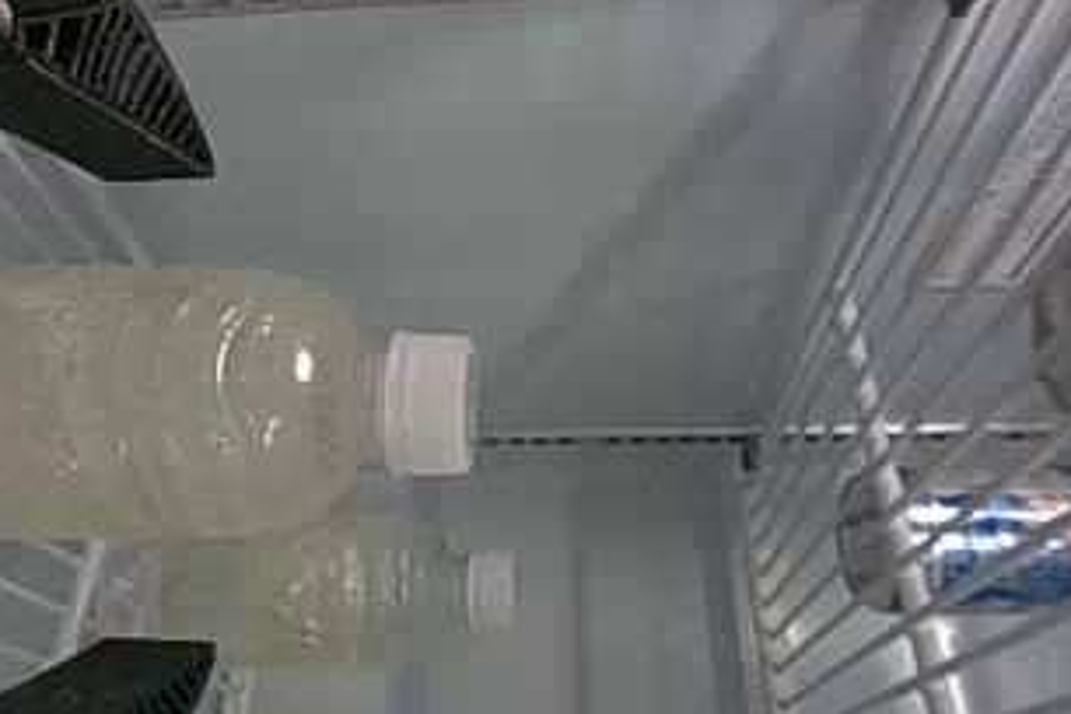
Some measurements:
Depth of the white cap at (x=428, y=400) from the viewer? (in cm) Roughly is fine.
16 centimeters
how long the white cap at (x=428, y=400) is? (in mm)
29 millimeters
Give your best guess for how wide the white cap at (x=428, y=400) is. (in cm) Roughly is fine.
2 centimeters
